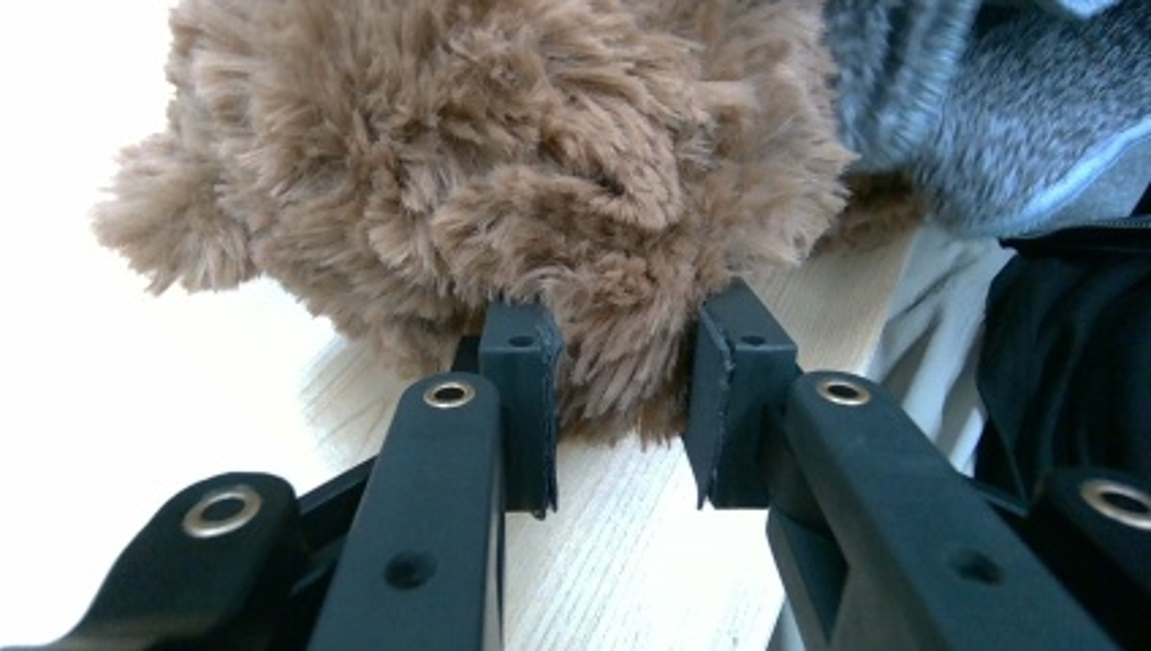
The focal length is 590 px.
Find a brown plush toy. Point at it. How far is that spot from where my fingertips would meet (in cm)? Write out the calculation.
Where the fingertips would meet: pixel (601, 300), depth ~ 10.8 cm
Brown plush toy: pixel (430, 155), depth ~ 9.5 cm
Forward = object depth - fingertip depth = 9.5 - 10.8 = -1.3 cm
Right of the fingertips ~ -2.8 cm
Down from the fingertips ~ -2.3 cm
Distance = sqrt(forward**2 + right**2 + down**2) = sqrt((-1.3)**2 + (-2.8)**2 + (-2.3)**2) = 3.8 cm
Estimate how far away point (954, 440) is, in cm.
22.7
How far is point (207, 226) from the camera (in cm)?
11.7
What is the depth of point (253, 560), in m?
0.06
